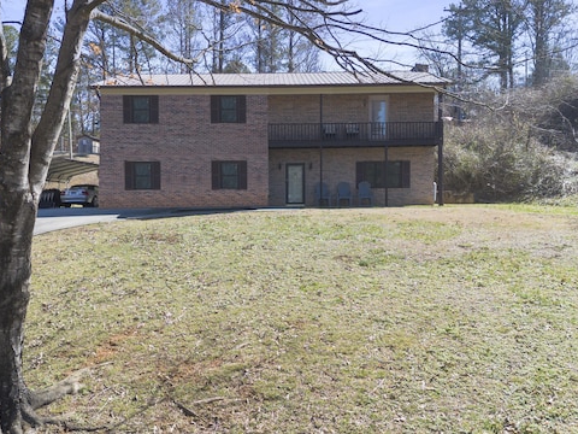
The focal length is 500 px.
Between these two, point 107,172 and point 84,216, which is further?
point 107,172

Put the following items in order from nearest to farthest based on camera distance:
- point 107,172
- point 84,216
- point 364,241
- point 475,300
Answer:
point 475,300
point 364,241
point 84,216
point 107,172

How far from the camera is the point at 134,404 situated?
15.0 feet

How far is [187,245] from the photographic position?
1010cm

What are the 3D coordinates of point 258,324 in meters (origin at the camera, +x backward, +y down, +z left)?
(-6.00, 1.30, 0.37)

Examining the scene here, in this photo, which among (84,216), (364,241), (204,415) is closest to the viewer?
(204,415)

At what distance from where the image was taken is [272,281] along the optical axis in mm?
7595

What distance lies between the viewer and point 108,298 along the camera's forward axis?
7.12 m

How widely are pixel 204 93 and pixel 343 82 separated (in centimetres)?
564

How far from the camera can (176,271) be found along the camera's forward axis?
8.25 meters

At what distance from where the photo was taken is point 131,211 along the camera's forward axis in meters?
18.2

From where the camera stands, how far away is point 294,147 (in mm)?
20760

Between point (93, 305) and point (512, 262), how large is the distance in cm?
667

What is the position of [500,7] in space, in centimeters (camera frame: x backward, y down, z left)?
(-510, -209, -210)

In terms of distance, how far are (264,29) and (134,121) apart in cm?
1463

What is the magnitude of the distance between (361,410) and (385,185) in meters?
17.3

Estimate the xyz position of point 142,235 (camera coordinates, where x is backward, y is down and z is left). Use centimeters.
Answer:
(-1124, 43, 335)

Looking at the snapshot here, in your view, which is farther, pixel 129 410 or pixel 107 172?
pixel 107 172

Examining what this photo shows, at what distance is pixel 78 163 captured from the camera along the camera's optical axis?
71.5 ft

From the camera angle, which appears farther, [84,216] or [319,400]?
[84,216]

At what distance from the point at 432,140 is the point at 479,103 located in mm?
17116

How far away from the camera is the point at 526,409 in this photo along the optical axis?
4273 millimetres

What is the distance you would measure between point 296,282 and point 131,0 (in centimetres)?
495
